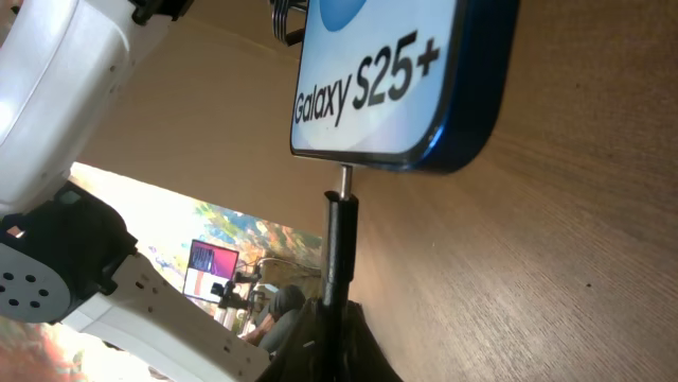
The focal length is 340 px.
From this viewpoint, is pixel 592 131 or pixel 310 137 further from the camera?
pixel 592 131

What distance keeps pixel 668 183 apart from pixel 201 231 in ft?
7.179

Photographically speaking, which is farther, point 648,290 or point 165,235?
point 165,235

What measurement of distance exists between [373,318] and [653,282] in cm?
37.4

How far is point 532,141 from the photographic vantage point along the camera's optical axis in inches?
12.10

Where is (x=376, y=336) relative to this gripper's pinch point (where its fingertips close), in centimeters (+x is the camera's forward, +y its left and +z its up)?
(39.1, -5.8, -17.3)

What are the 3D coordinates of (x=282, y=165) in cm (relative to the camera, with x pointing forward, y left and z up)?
(82.6, 12.8, 5.9)

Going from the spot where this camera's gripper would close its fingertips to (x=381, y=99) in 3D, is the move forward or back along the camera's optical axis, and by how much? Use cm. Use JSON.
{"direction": "back", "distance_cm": 4.1}

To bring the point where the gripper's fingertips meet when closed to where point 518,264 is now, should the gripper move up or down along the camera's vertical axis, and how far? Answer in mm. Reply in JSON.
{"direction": "down", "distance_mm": 27}

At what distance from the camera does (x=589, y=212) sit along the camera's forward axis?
236mm

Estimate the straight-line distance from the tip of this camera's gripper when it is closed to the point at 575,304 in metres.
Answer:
0.212

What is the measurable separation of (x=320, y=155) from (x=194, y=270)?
226.6 centimetres

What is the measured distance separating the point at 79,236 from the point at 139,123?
571 mm

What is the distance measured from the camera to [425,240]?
436mm

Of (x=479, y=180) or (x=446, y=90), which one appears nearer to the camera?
(x=446, y=90)

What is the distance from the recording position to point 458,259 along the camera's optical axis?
36.1 cm

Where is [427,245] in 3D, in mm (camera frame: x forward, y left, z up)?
(427, -114, -69)

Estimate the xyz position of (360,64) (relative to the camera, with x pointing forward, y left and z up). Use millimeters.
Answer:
(62, -5, 23)

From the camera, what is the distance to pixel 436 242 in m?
0.408

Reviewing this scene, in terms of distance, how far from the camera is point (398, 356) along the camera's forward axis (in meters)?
0.417

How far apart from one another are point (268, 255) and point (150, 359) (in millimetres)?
1930

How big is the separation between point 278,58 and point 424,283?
591mm

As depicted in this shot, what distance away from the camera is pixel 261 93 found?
783mm

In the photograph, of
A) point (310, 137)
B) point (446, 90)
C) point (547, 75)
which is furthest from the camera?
point (547, 75)

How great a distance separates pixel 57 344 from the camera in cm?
252.5

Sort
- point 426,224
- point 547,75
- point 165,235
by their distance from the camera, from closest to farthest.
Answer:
point 547,75, point 426,224, point 165,235

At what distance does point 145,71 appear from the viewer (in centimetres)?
73.8
